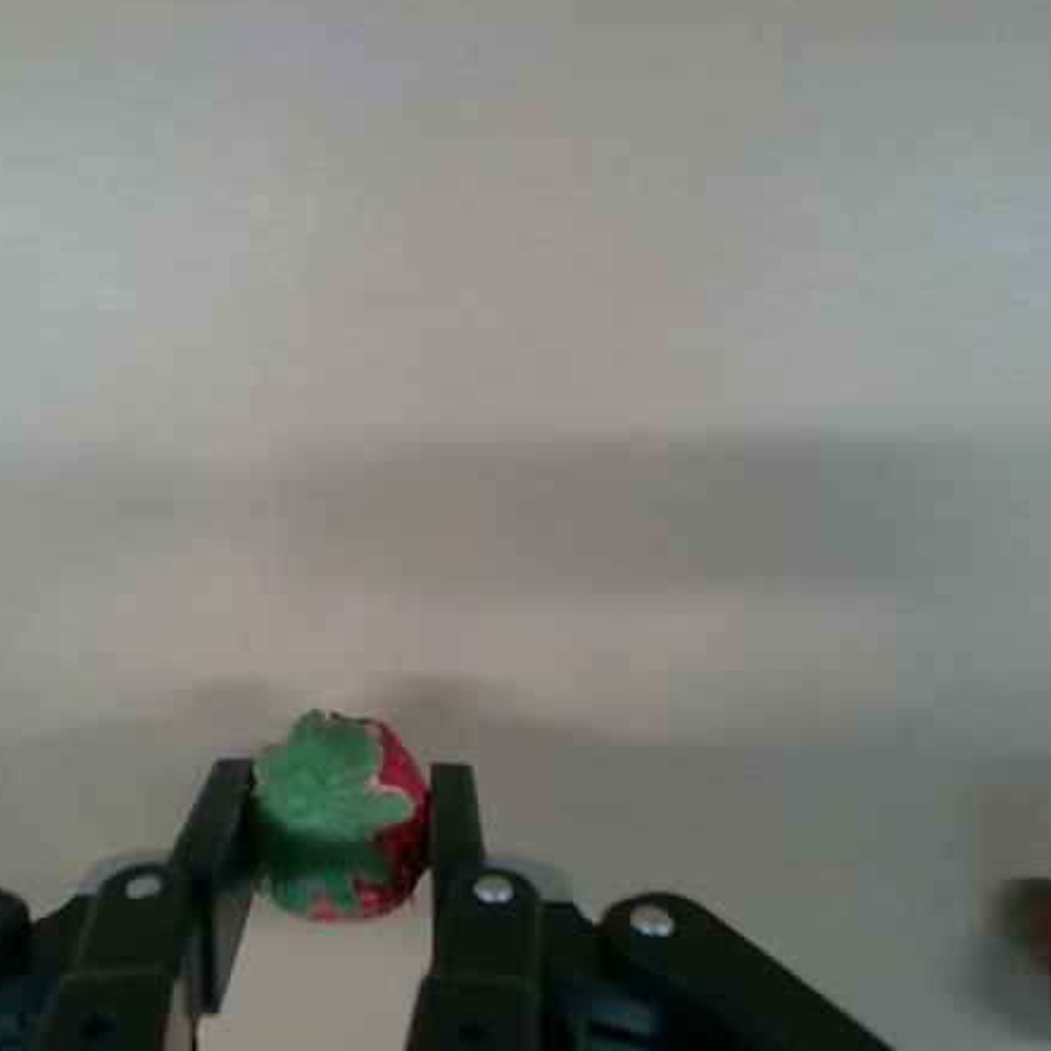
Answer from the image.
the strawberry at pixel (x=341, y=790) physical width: 3 cm
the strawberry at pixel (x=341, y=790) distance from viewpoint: 14 cm
